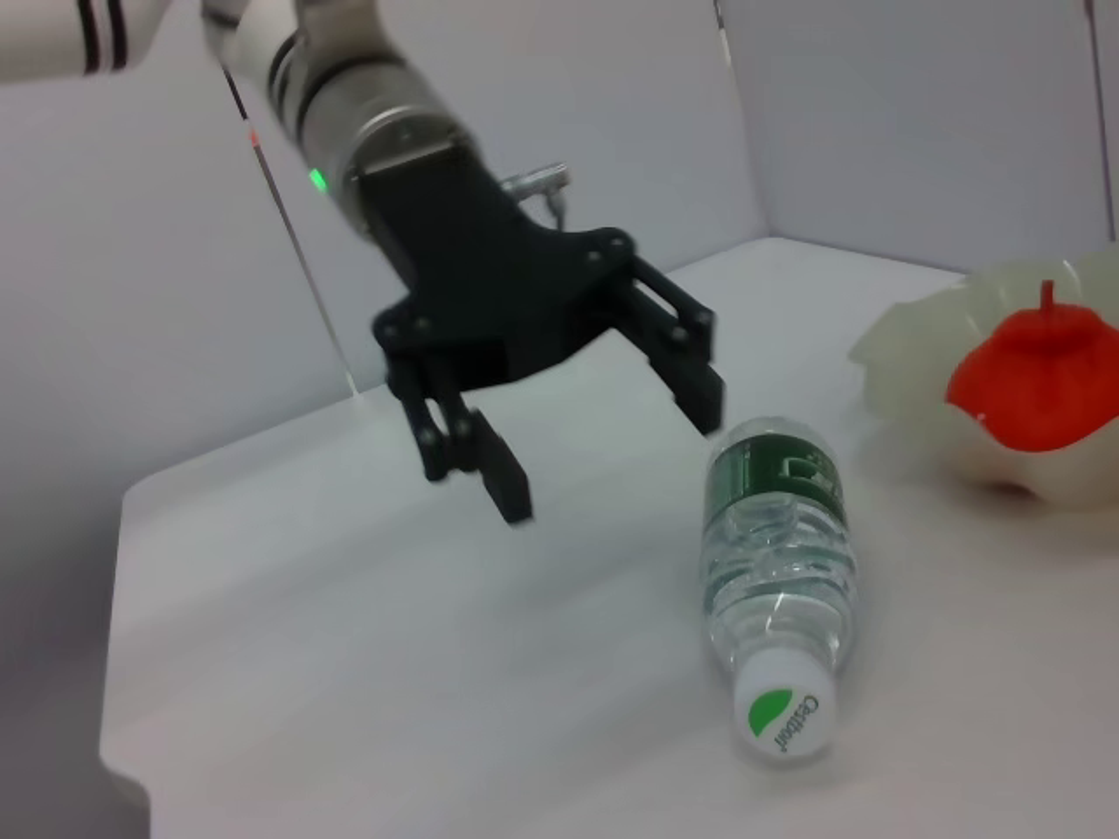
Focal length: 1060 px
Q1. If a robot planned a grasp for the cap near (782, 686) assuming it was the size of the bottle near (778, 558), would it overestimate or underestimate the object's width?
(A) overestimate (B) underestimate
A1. A

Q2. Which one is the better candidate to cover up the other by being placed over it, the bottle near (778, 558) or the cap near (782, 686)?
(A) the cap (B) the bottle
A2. B

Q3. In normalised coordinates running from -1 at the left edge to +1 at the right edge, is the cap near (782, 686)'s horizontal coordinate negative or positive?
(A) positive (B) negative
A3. A

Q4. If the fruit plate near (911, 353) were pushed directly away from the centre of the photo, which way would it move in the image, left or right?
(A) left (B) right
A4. B

